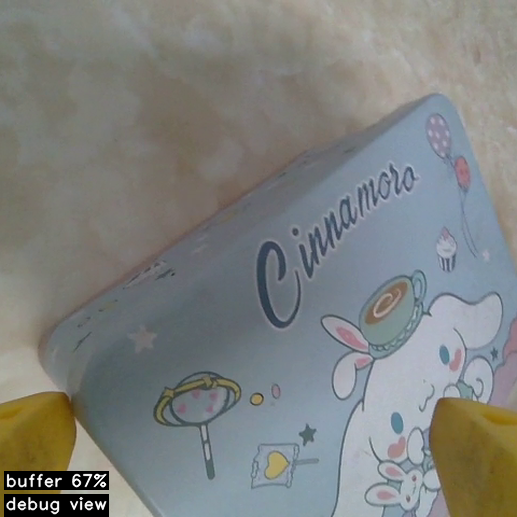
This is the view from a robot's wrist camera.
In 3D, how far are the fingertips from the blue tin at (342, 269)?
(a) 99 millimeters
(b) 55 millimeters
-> (b)
